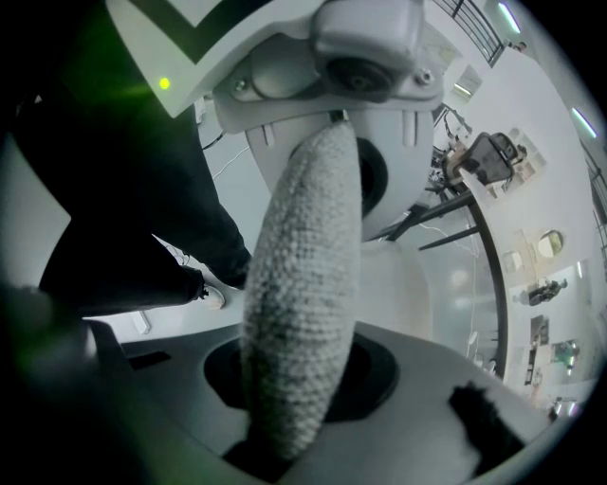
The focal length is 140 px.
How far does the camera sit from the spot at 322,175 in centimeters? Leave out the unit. 6.1
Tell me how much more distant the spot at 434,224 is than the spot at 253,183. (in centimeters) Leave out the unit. 21.8
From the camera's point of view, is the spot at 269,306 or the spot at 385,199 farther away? spot at 385,199
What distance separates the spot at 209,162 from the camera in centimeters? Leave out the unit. 103.0
